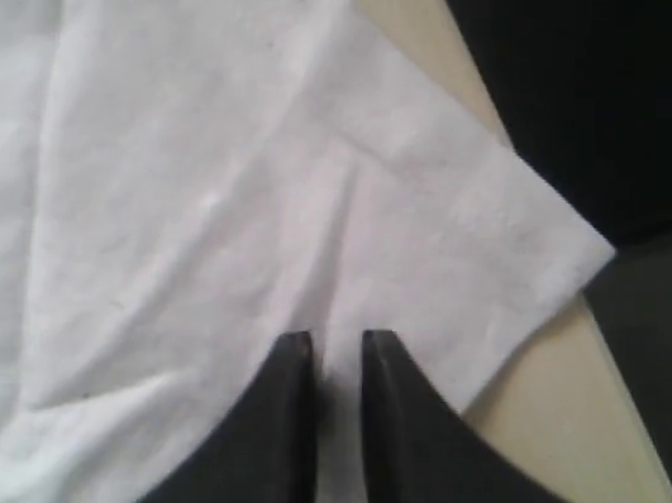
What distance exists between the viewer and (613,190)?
0.135 meters

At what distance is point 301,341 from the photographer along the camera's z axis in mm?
112

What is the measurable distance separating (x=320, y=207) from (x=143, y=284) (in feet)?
0.127

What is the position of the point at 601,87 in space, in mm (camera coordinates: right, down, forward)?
(58, -36, 135)

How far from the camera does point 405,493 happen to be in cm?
6.9

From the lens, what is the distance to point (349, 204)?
0.130 m

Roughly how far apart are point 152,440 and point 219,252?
0.126ft

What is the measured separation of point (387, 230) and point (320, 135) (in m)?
0.025

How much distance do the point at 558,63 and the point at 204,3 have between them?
0.254 feet

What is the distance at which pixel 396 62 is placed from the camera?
0.133m

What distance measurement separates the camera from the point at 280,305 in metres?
0.127

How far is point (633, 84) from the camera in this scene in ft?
0.444

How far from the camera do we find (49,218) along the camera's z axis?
12.4 centimetres

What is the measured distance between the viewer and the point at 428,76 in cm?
13.3

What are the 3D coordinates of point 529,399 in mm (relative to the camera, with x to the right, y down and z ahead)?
(41, 31, 134)

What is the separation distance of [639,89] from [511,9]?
33 mm

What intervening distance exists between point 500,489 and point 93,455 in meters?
0.083

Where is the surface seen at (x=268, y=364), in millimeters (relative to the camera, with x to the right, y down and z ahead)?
(-11, 18, 102)
